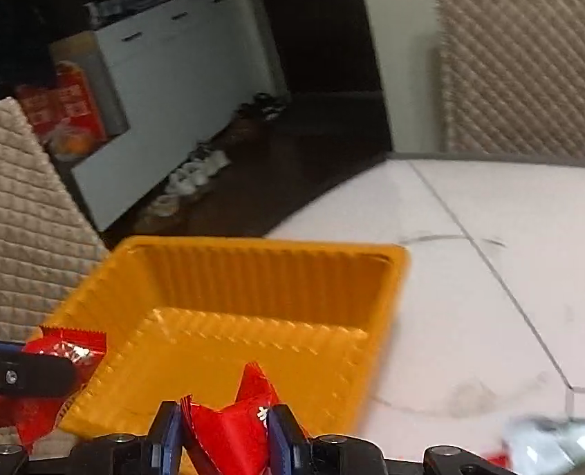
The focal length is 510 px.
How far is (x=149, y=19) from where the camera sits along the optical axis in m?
2.316

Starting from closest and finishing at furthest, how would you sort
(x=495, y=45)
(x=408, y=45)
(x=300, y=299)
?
(x=300, y=299) → (x=495, y=45) → (x=408, y=45)

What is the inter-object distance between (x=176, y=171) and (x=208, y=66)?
0.681m

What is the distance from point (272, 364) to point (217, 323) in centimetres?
7.9

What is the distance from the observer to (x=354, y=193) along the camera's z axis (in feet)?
1.971

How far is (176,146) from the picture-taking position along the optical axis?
8.417ft

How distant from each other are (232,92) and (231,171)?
0.628 meters

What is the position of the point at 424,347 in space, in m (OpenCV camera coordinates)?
(0.103, 0.082, 0.382)

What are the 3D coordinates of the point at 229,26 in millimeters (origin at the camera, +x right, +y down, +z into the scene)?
(-342, -1272, 2907)

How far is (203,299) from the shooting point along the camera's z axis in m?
0.463

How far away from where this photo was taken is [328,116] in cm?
300.6

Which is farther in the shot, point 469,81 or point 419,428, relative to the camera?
point 469,81

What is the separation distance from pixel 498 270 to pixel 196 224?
6.260 ft

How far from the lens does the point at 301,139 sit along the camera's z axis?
2791 millimetres

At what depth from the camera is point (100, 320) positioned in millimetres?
431

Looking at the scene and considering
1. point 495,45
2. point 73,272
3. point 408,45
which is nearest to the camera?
point 73,272

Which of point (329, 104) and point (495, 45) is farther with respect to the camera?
point (329, 104)

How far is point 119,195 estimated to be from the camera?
2237mm

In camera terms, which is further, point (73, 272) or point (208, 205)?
point (208, 205)

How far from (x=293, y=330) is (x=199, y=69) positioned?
2.519 meters

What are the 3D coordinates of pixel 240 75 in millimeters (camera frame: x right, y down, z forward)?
(-293, -991, 3039)

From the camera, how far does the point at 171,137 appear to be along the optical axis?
8.272ft

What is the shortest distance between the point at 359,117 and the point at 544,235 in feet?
8.248
